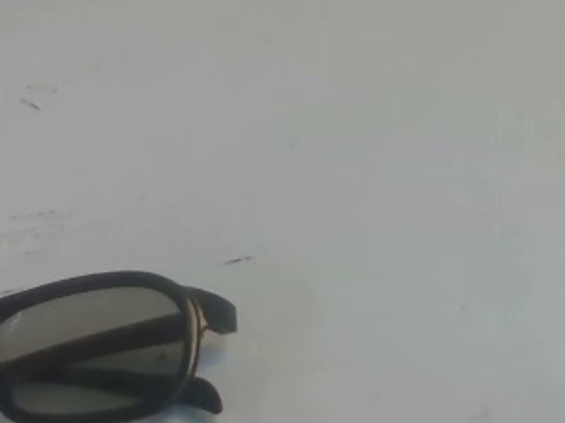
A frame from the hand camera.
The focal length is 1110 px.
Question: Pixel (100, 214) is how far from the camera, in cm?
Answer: 41 cm

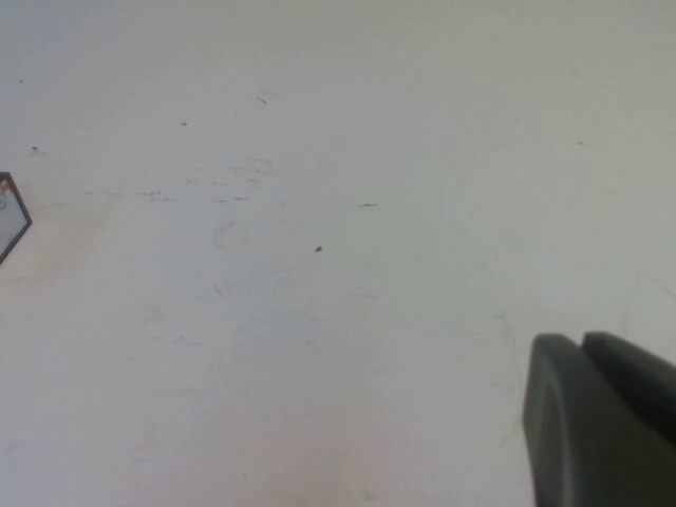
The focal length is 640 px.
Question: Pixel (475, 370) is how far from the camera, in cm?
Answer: 29 cm

